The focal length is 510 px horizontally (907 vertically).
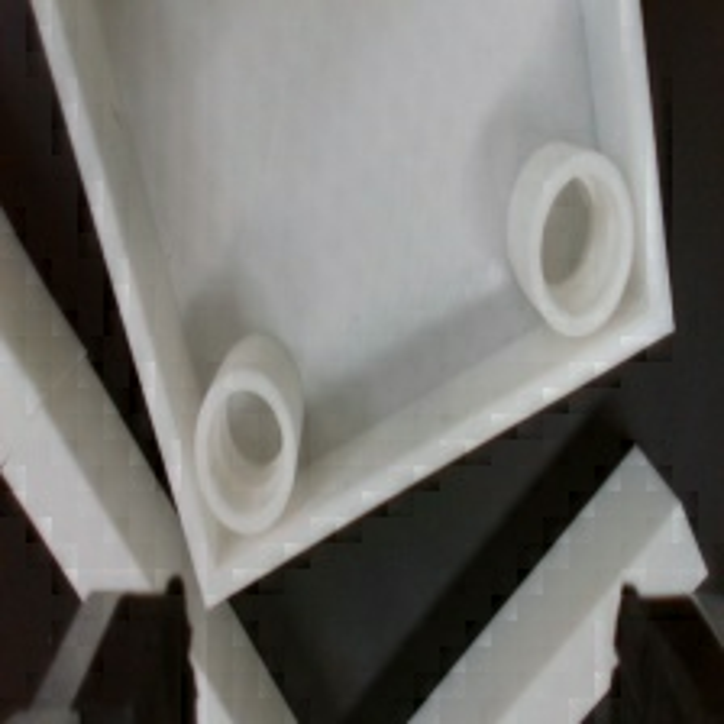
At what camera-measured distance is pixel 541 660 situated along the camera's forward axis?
19.1 centimetres

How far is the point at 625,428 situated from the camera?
22.0 centimetres

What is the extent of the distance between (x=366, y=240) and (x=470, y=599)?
0.102 metres

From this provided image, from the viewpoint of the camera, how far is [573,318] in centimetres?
19.0

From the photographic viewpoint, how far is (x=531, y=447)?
8.63 inches

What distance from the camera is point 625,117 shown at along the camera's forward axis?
18.5cm

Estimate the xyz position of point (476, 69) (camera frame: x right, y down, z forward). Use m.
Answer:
(0.041, -0.061, 0.193)

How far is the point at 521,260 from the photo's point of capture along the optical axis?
193mm

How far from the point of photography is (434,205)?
0.199 metres

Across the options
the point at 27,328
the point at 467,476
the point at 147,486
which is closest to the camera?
the point at 27,328

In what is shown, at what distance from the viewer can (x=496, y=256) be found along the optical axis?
205mm

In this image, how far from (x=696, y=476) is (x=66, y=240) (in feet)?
0.868

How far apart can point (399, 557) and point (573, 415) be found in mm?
82

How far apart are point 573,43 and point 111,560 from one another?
0.195m

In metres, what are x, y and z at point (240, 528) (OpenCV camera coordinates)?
(-0.048, 0.037, 0.195)

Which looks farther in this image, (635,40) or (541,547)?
(541,547)

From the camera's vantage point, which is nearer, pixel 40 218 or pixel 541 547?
pixel 40 218

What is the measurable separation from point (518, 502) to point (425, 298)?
0.067 metres

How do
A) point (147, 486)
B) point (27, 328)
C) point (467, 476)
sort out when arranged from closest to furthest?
point (27, 328)
point (147, 486)
point (467, 476)

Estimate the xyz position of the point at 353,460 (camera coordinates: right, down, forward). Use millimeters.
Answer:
(-5, 24, 204)

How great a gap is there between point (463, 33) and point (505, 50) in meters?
0.017

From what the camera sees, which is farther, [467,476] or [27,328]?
[467,476]

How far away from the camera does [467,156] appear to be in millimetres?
197
